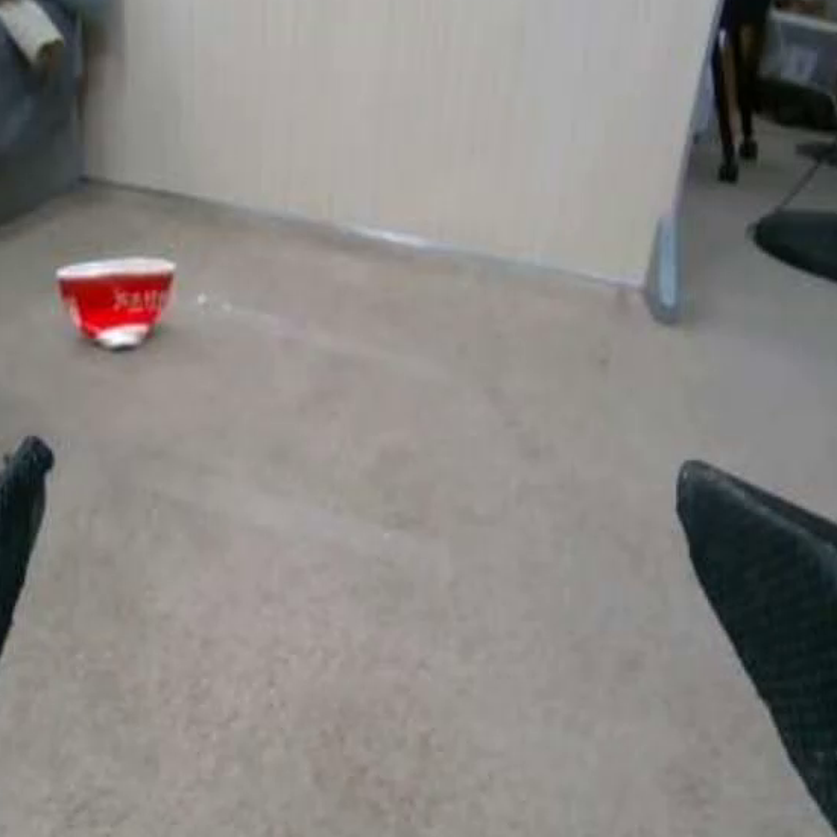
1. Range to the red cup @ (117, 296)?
101.2 centimetres
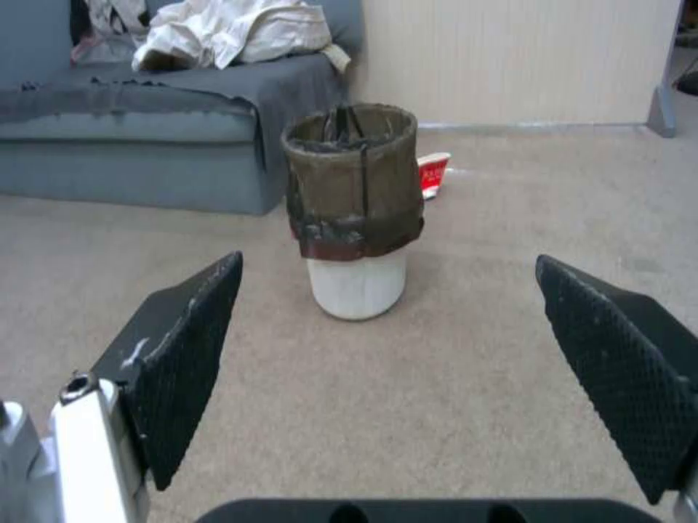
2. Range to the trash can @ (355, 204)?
55.5 centimetres
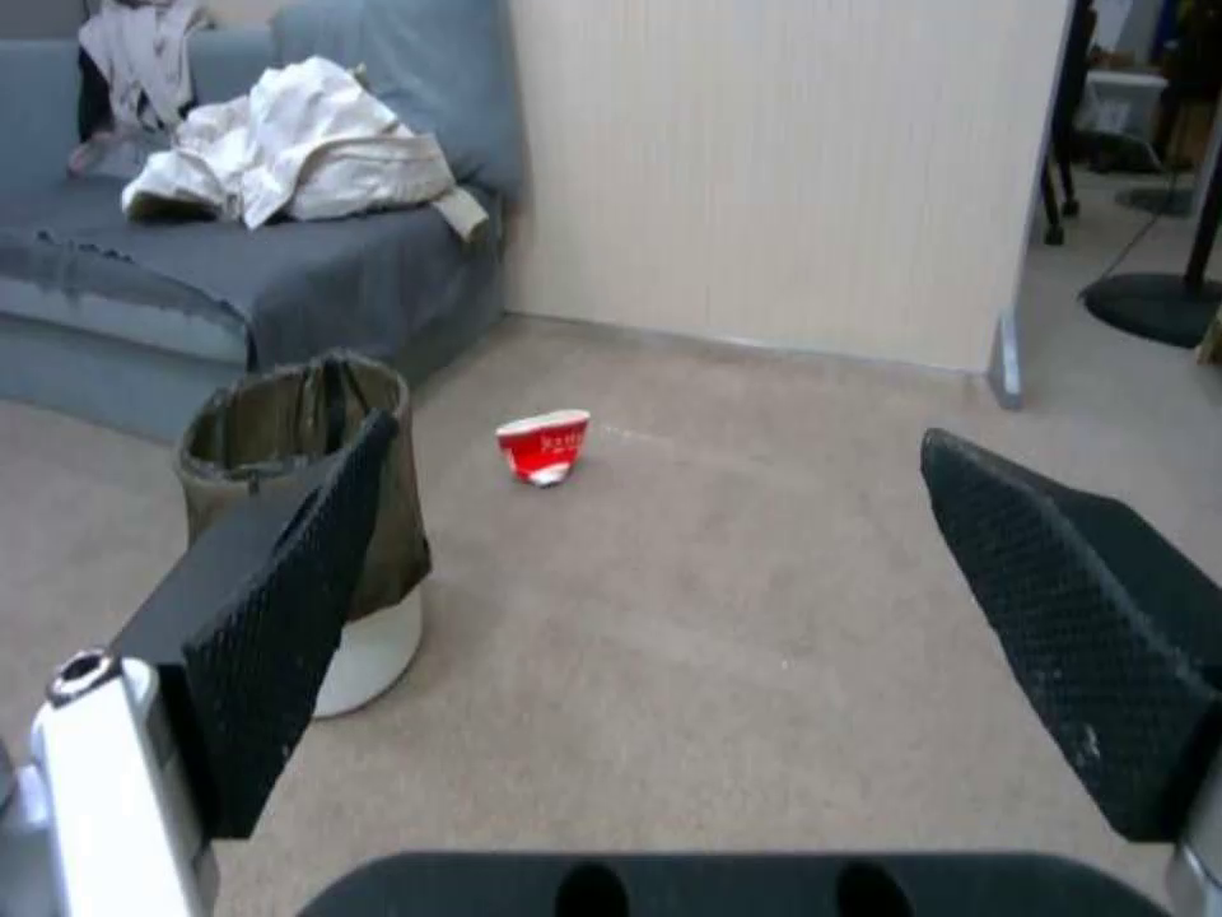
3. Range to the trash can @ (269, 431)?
76.0 centimetres
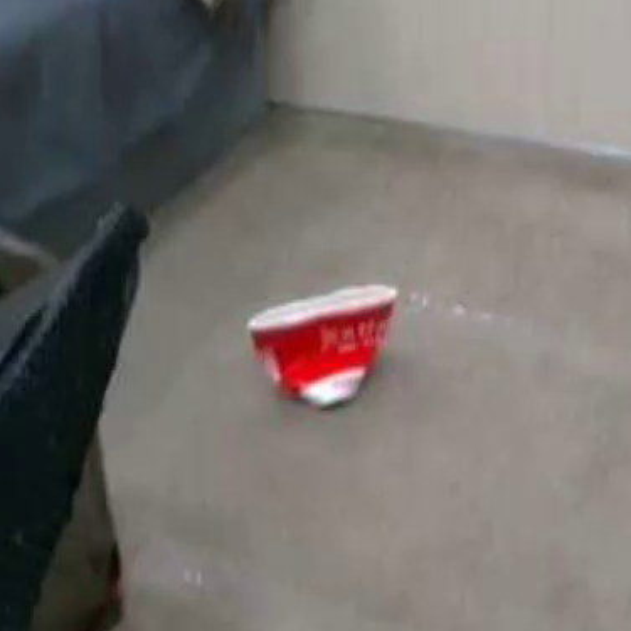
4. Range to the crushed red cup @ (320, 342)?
88.6 centimetres
